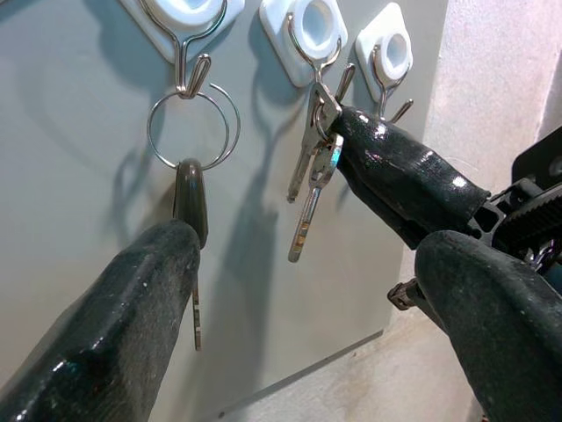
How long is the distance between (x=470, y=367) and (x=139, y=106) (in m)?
0.132

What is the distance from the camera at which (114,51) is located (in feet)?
0.403

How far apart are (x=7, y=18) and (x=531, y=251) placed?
0.604ft

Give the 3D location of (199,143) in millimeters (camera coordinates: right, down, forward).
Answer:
(-36, -30, 151)

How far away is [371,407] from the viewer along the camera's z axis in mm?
331

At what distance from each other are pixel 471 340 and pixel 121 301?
72 millimetres

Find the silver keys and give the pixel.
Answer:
(312, 188)

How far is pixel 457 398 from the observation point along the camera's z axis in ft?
1.604

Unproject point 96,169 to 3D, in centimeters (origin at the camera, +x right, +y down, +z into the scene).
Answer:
(-6.9, -1.6, 12.9)

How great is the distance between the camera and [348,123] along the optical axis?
150 millimetres

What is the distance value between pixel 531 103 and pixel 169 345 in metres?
0.463

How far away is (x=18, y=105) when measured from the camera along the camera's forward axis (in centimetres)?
11.0

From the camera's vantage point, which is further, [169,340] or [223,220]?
[223,220]

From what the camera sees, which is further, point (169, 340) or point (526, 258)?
point (526, 258)

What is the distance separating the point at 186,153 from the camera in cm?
14.8

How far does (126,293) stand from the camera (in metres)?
0.063

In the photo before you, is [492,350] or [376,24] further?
[376,24]

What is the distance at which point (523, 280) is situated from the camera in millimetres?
69
